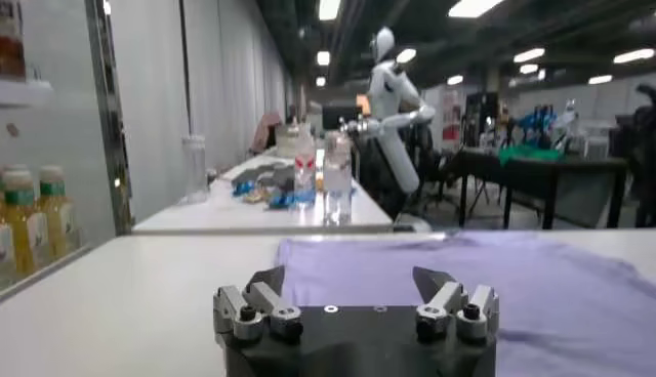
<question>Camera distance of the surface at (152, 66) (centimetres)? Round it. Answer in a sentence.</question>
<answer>The surface at (152, 66) appears at a camera distance of 233 cm.</answer>
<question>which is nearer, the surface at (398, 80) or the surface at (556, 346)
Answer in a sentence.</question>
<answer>Weighing the surface at (398, 80) against the surface at (556, 346) for camera distance, the nearer is the surface at (556, 346).</answer>
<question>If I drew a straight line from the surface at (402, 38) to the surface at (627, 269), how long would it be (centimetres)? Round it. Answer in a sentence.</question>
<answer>Measured in 3D, the distance from the surface at (402, 38) to the surface at (627, 269) is 687 cm.</answer>
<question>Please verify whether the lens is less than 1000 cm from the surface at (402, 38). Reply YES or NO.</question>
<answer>YES.</answer>
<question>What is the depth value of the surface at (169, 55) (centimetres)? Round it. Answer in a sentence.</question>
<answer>The surface at (169, 55) appears at a camera distance of 260 cm.</answer>
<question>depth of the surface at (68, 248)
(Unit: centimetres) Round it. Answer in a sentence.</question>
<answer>The distance from the camera to the surface at (68, 248) is 71 cm.</answer>
